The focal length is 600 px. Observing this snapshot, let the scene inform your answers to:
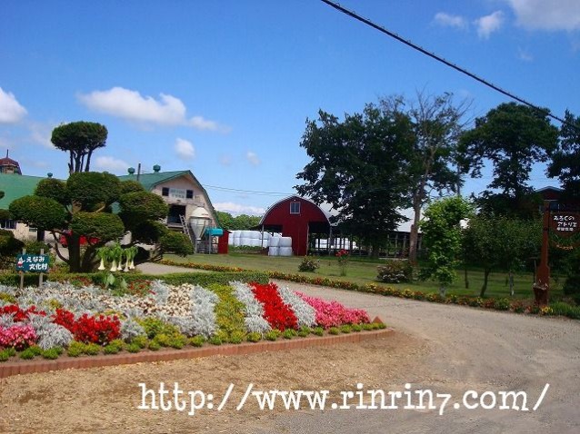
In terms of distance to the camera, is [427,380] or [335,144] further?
[335,144]

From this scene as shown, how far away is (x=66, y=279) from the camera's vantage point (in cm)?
1166

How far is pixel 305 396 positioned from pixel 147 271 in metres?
19.2

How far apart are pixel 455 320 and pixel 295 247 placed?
138 ft

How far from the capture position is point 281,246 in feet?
178

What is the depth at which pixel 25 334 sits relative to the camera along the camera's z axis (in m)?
7.64

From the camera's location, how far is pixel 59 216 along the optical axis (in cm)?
1238

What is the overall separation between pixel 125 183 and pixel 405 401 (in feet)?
29.7

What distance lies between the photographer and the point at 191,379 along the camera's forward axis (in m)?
7.75

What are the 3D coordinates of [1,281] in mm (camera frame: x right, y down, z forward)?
(-5247, 1182, 10852)

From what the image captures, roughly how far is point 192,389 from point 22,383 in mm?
1954

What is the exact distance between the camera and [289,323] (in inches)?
431

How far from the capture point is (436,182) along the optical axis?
177 ft

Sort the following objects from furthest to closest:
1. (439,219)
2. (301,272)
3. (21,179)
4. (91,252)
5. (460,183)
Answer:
(460,183) → (21,179) → (301,272) → (439,219) → (91,252)

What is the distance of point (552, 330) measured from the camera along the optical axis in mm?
14359

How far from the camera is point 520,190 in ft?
156

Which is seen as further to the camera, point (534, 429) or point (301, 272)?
point (301, 272)

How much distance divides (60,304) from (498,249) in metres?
14.4

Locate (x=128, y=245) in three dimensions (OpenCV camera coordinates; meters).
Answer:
(-3.82, 0.68, 14.13)

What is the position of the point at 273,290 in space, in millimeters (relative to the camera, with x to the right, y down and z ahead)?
(-362, 1574, 12836)

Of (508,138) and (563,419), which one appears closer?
(563,419)

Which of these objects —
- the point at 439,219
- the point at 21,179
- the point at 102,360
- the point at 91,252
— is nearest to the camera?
the point at 102,360

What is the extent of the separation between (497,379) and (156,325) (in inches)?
209
